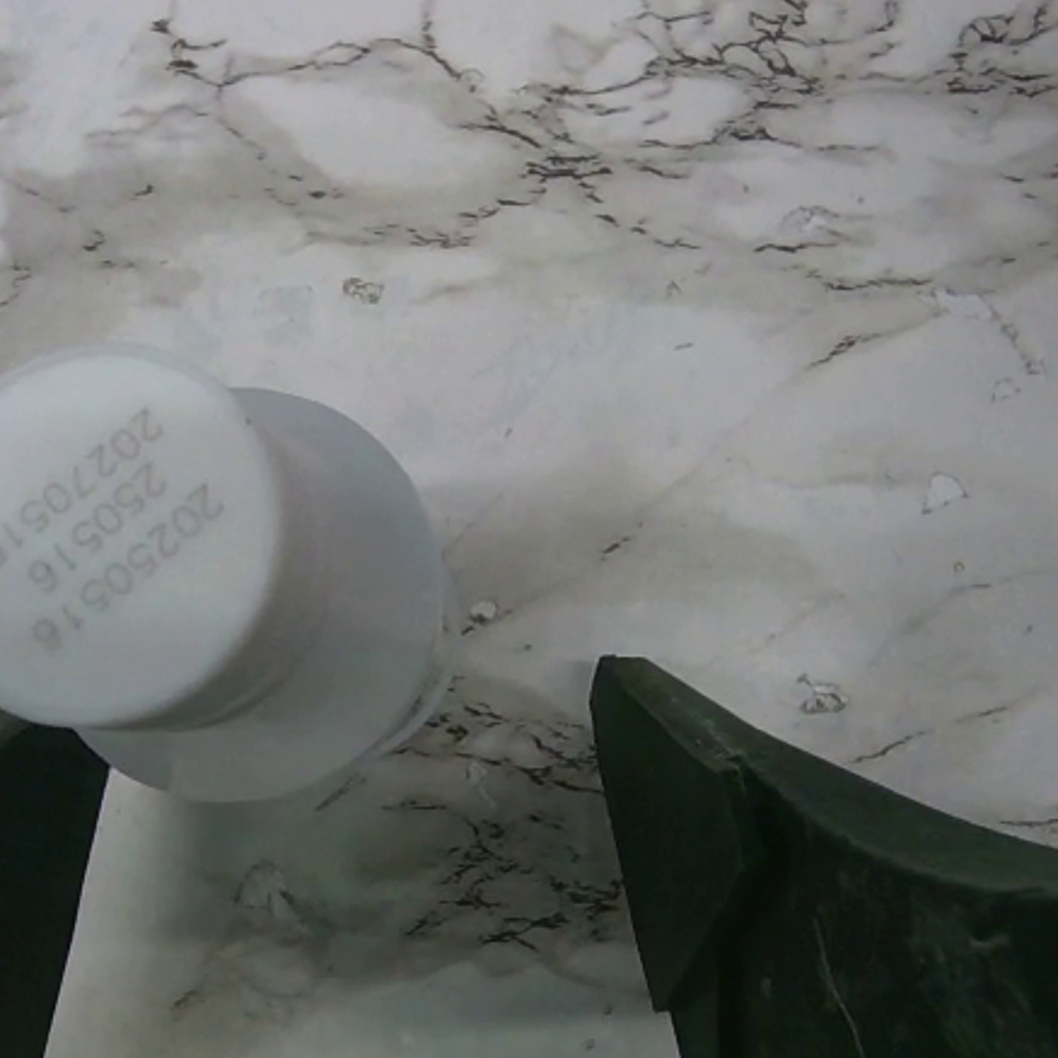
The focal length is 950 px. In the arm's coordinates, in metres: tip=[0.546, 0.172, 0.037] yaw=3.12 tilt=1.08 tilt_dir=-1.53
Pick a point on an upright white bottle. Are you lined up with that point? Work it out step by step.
Upright white bottle: at (179, 578)
Spot straight below the gripper: (352, 676)
Offset right in the image ≈ 0.001 m
Offset up in the image ≈ 0.001 m
Image right, in the arm's axes = (cos(yaw), sin(yaw)) = (cos(3.12), sin(3.12)) = (-1.000, 0.022)
Image up, in the arm's axes = (-sin(yaw), cos(yaw)) = (-0.022, -1.000)
Move = offset right × image right + offset up × image up = 0.001 × (-1.000, 0.022) + 0.001 × (-0.022, -1.000) = (-0.001, -0.001) m
Target = tip + move = (0.546, 0.172) + (-0.001, -0.001) = (0.545, 0.171) m
Distance to move = √((-0.001)² + (-0.001)²) = 0.001 m
Lined up (within 0.02 m)? 0.001 < 0.02, so yes
